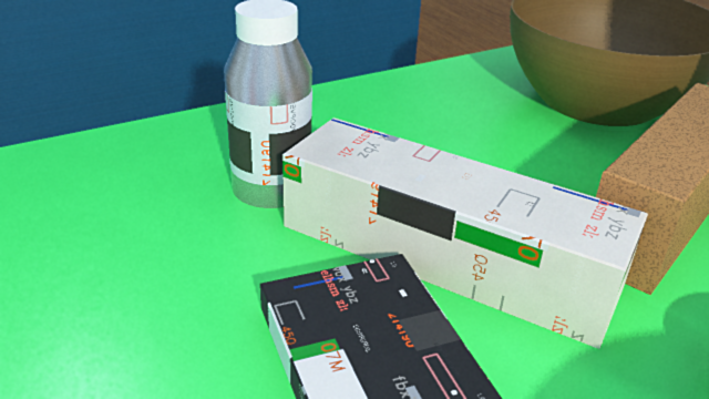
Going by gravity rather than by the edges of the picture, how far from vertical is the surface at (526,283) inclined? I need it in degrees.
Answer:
0 deg.
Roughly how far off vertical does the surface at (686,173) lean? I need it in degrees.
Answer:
90 deg.
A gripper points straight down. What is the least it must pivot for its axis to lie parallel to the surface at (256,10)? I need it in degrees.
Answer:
90 deg.
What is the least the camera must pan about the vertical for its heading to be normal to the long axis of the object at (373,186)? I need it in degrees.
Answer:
30 deg.
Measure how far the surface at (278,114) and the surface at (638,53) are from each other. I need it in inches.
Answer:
12.8 inches.
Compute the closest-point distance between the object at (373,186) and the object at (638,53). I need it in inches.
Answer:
5.3 inches.
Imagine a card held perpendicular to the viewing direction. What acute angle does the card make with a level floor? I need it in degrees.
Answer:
56 deg.
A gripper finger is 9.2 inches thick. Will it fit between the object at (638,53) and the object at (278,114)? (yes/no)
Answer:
No.
